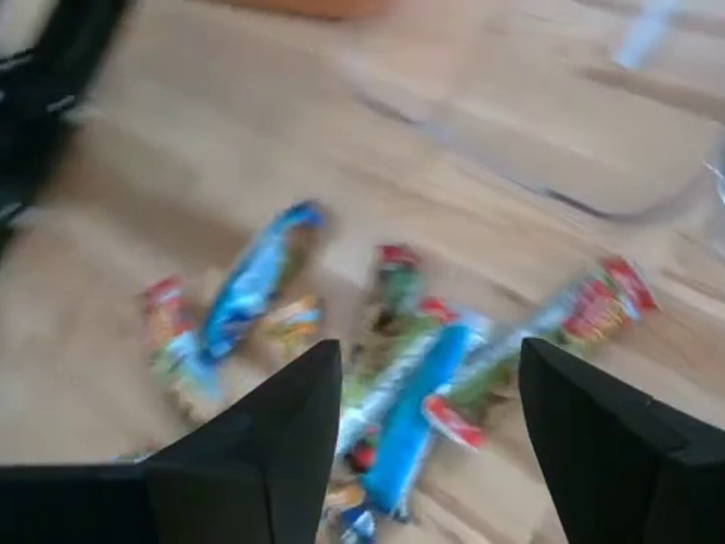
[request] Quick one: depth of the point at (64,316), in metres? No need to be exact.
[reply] 0.43 m.
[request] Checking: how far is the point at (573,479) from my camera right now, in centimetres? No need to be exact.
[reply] 8 cm.
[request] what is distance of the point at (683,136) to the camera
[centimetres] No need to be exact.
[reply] 27 cm.
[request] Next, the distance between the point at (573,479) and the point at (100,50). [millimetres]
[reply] 531 mm.
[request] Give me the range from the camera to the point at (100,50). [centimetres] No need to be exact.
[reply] 46 cm.
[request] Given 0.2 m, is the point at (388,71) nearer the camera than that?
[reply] No.
